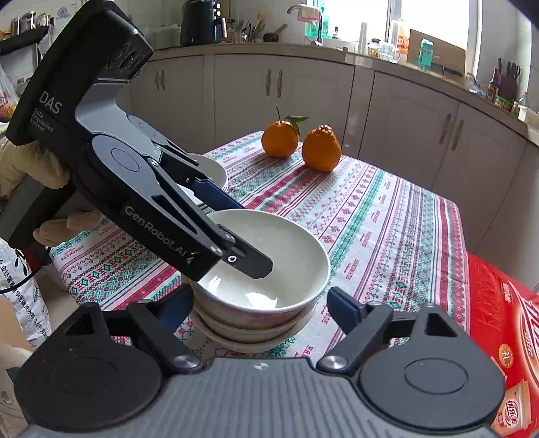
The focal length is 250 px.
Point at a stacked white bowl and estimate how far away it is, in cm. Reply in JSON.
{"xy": [297, 264], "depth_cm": 19.1}
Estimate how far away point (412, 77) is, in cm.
72.0
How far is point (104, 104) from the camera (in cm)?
12.5
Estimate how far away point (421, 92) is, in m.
0.748
